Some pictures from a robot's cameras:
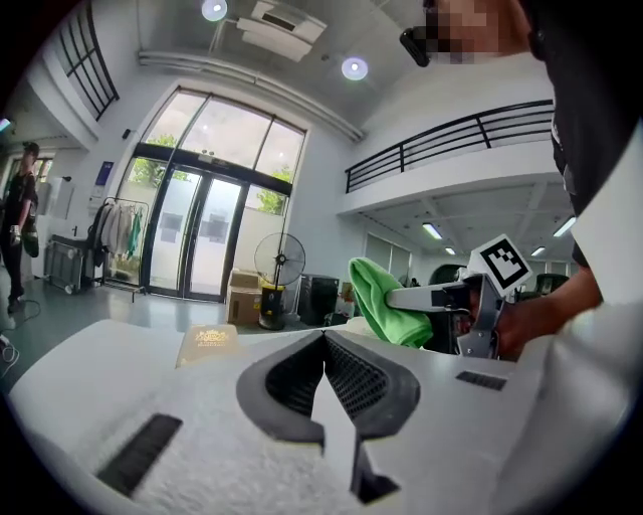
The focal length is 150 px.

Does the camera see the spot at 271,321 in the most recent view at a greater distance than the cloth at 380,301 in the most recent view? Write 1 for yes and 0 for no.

1

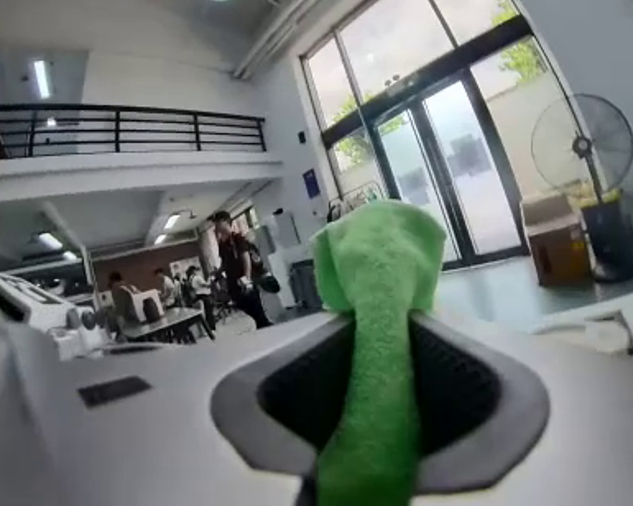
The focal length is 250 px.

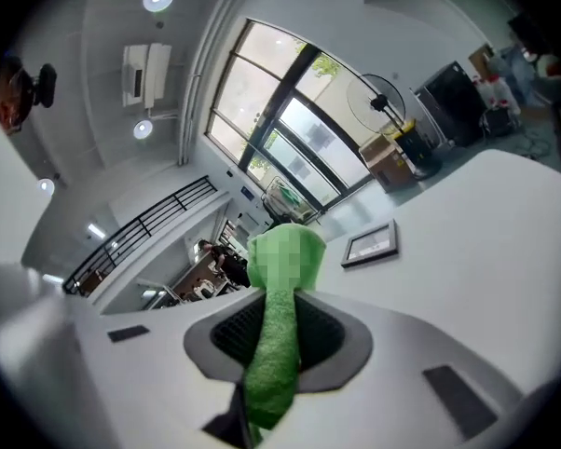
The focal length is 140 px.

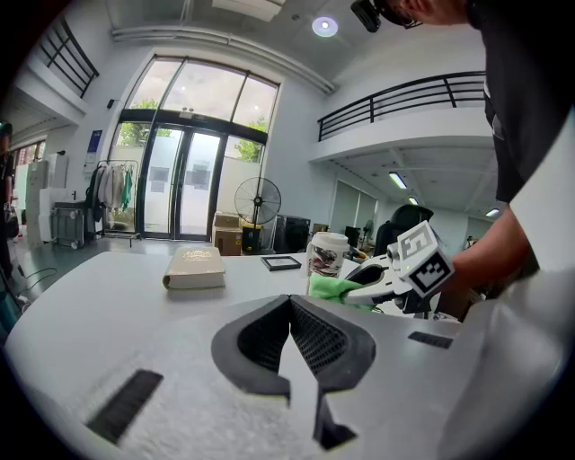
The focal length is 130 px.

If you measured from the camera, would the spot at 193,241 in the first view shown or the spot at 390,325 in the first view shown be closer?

spot at 390,325 in the first view shown

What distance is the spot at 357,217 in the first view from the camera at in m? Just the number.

4.12

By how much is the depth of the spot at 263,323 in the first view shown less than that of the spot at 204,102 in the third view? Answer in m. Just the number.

0.60

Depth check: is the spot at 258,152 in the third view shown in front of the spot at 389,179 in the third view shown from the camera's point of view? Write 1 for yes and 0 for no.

0

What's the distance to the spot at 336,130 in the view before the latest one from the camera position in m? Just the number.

2.31

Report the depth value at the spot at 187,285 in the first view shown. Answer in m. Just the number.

2.27

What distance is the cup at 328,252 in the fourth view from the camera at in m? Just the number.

0.28

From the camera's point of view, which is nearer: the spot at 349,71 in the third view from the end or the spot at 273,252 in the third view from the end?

spot at 349,71 in the third view from the end

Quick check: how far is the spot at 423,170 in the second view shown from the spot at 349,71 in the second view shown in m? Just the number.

2.12

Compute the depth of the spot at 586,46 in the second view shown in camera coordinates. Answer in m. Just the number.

0.90

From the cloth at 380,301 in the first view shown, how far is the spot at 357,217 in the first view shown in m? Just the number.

4.19

